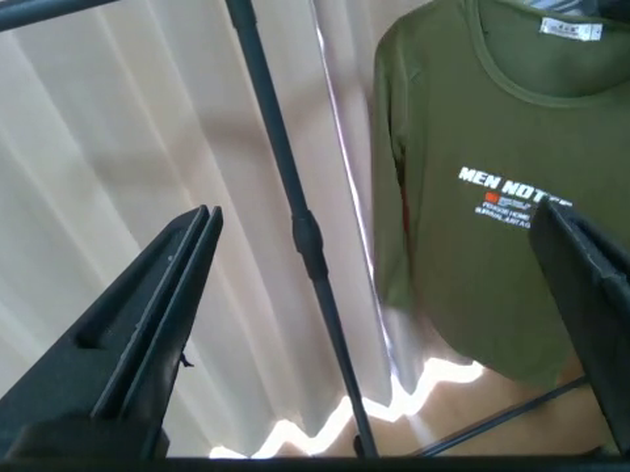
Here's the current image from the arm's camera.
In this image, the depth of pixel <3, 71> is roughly 0.567 m.
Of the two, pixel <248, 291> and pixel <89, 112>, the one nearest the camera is pixel <89, 112>.
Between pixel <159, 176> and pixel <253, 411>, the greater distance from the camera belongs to pixel <253, 411>.
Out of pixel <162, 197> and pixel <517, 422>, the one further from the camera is pixel <517, 422>.
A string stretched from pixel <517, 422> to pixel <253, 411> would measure 0.694 m.
